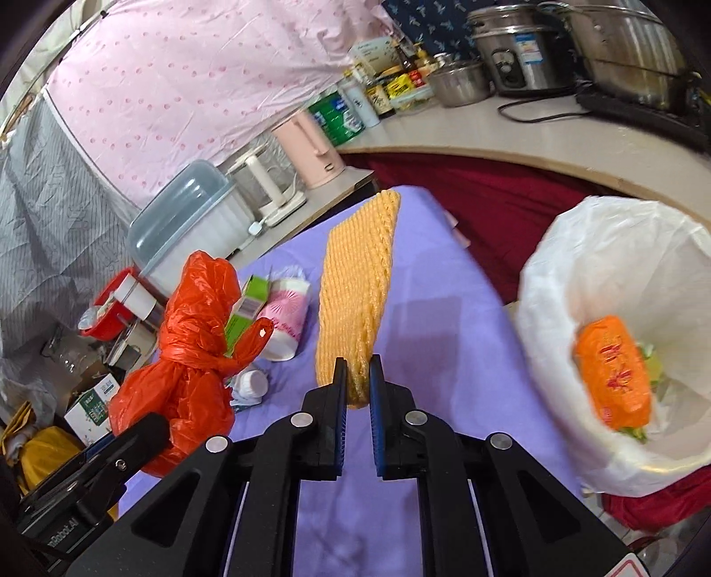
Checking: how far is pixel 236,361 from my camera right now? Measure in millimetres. ~170 mm
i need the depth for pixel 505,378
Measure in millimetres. ~183 mm
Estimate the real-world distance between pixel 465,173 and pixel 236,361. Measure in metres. ~0.561 m
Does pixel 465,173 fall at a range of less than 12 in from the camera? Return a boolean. False
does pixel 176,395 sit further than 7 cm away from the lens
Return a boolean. True
